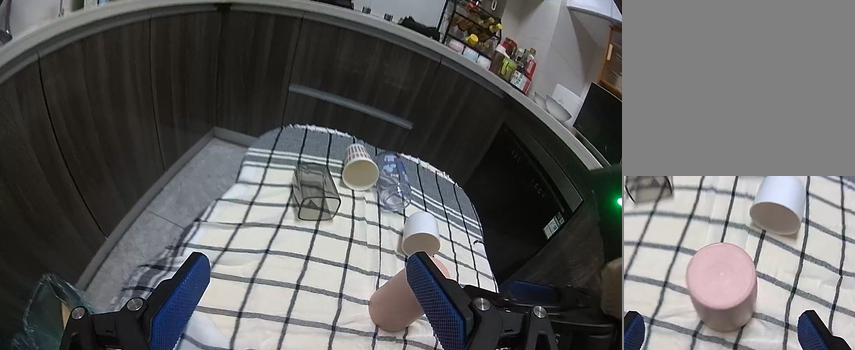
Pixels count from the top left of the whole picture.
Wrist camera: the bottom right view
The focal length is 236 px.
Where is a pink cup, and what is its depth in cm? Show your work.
Pixel: (722, 293)
Edge pixels: (688, 293), (757, 282)
Apparent size = √((757 - 688)² + (293 - 282)²) = 70 px
Actual size ≈ 5.6 cm
Depth = focal length · actual size / apparent size = 236 · 5.6 / 70 = 18.9 cm
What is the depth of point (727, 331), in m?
0.269
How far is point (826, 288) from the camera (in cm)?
28.4
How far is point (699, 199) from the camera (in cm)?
35.3
